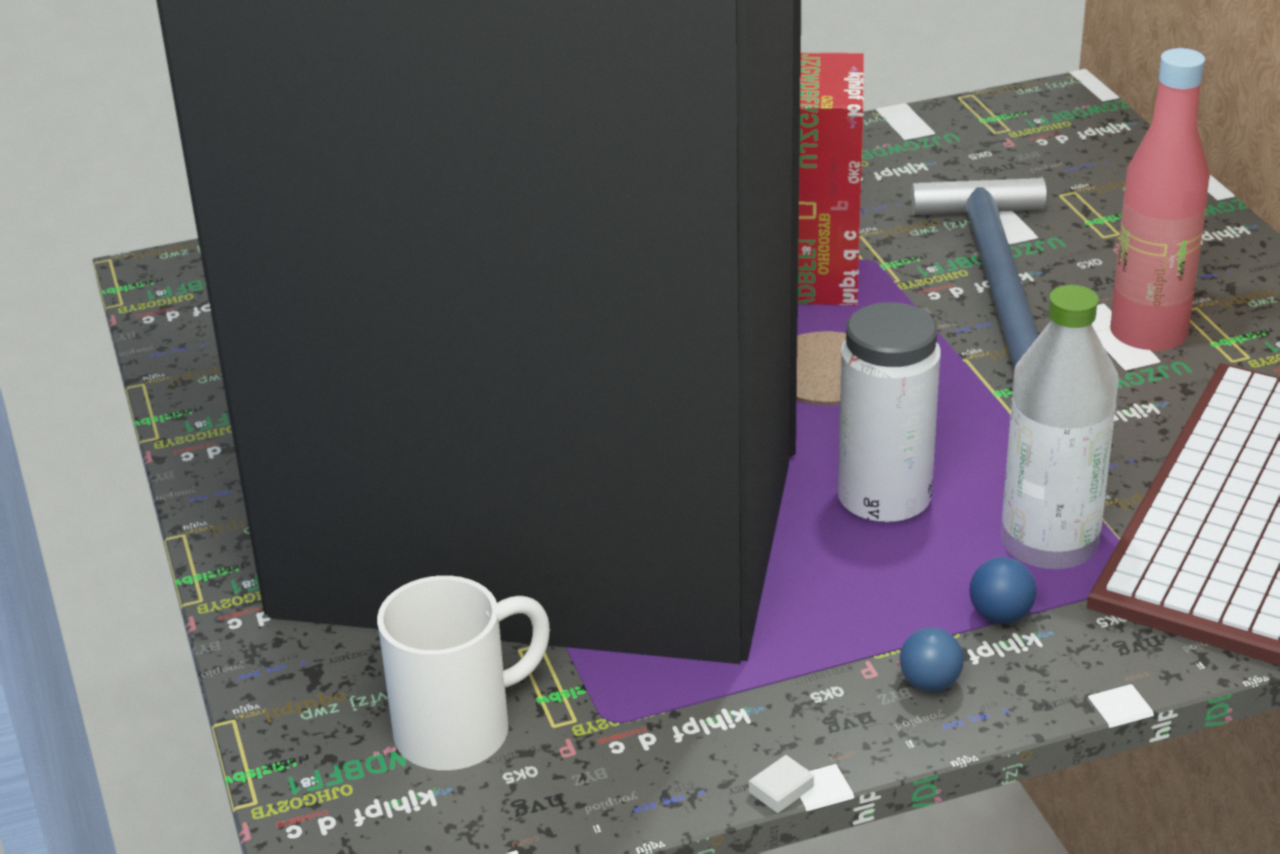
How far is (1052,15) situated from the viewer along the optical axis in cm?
431.3

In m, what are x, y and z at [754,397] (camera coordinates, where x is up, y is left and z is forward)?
(0.018, -0.069, 1.283)

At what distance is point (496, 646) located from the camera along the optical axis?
1.271 metres

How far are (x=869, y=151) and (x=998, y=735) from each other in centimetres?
74.9

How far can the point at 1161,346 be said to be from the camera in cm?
163.7

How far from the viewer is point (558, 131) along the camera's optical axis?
116.1 centimetres

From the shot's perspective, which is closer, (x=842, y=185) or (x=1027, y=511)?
(x=1027, y=511)

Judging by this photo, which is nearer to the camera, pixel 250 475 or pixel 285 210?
pixel 285 210

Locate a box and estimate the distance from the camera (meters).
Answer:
(830, 177), 1.637 meters

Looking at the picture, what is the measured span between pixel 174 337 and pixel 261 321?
0.451m

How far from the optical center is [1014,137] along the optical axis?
6.320 ft

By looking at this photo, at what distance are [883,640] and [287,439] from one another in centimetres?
39.9

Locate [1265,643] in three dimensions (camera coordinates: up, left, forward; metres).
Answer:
(-0.136, -0.392, 1.342)

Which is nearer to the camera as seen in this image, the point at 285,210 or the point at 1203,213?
the point at 285,210

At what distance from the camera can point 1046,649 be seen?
136.5cm

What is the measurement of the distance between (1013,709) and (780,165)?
36.5 centimetres

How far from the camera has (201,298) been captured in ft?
5.729

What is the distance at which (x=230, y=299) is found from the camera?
1.266 m
